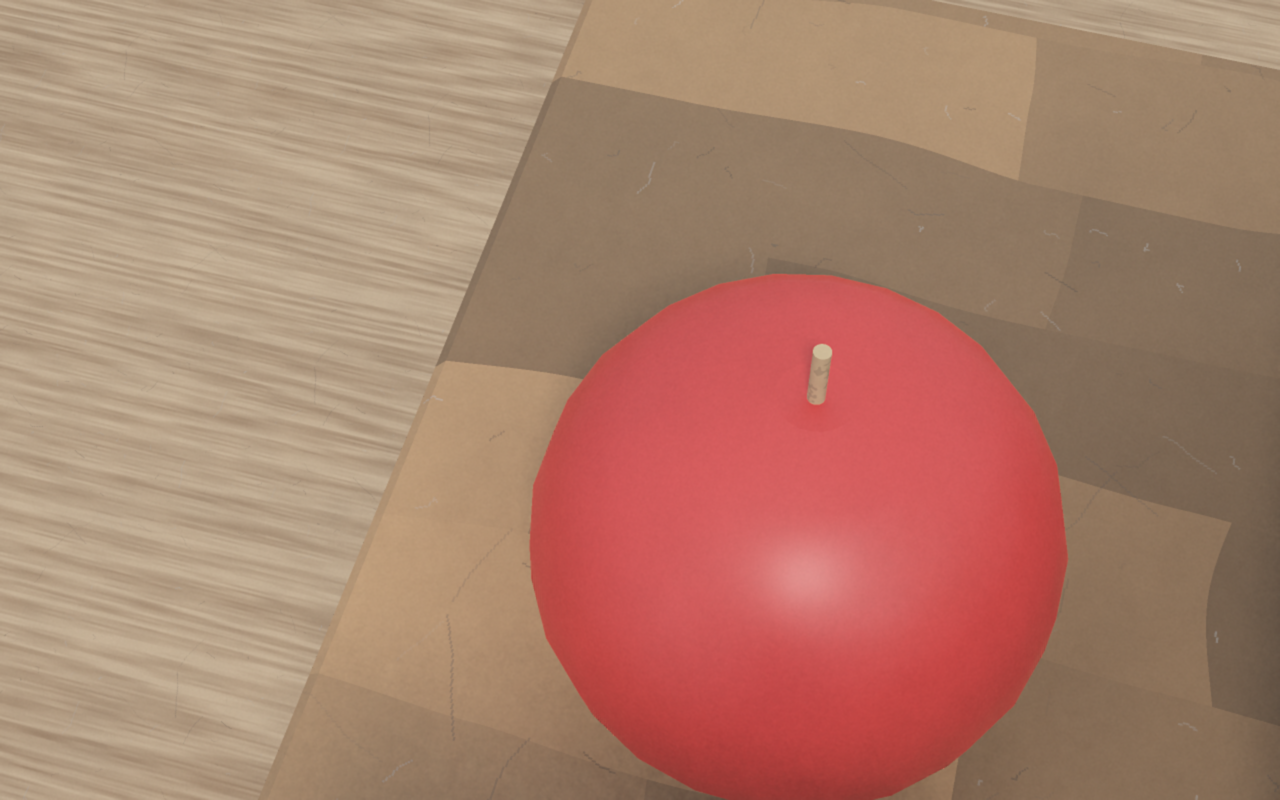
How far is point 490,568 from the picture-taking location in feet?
1.151

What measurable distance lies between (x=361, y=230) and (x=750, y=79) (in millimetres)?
906

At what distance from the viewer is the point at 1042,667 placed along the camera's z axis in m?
0.342

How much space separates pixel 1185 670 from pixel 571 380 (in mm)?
116

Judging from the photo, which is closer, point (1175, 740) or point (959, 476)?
point (959, 476)

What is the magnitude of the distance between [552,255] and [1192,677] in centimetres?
13.7

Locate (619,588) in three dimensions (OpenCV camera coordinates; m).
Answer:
(-0.003, 0.025, 0.283)

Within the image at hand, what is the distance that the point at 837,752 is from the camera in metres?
0.284

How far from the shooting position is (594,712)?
1.002ft

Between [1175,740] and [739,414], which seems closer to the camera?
[739,414]

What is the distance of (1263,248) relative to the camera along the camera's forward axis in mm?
393

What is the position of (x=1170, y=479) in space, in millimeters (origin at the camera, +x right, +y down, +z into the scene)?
(91, 14, 363)

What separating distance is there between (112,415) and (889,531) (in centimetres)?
100.0

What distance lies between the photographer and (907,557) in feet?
0.905

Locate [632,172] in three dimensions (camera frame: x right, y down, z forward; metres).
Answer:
(-0.001, -0.043, 0.402)

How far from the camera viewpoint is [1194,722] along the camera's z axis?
336 millimetres

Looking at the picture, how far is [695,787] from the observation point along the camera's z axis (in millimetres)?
302

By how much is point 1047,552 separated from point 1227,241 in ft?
0.414

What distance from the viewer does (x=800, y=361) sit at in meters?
0.286

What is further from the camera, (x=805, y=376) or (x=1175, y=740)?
(x=1175, y=740)
